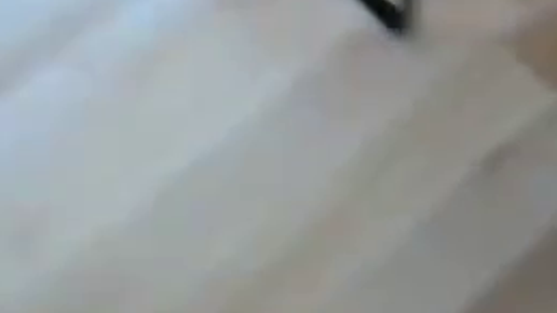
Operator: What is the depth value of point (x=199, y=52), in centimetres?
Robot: 35.7 cm
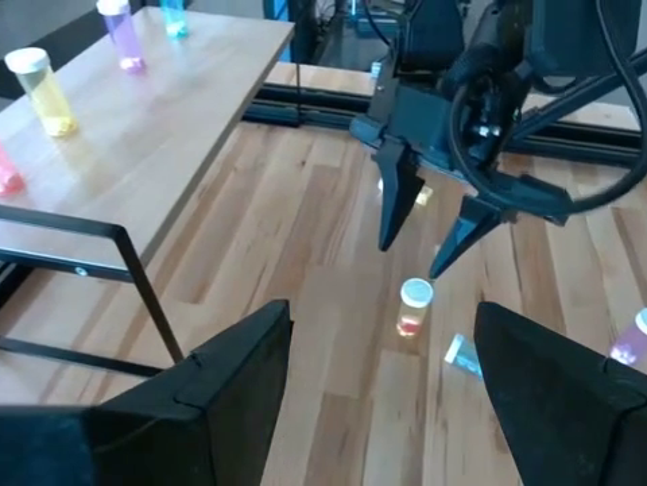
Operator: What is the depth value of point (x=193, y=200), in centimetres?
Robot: 53.8 cm
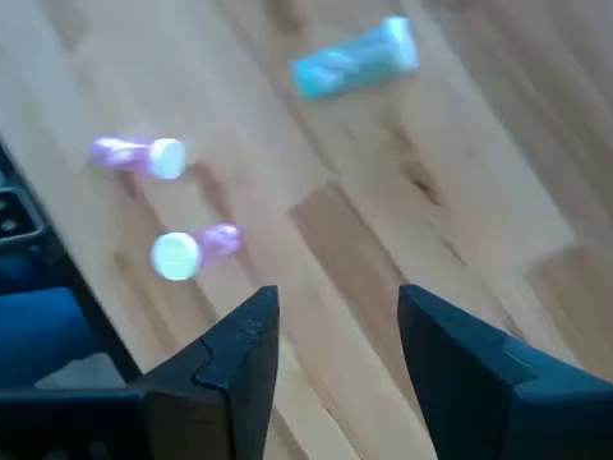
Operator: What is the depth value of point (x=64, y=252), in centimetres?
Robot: 33.9 cm
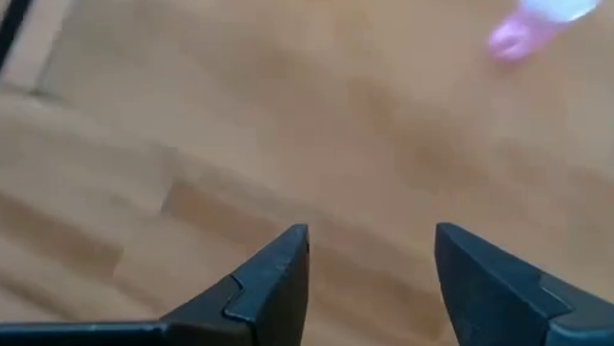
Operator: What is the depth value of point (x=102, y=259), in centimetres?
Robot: 39.7 cm
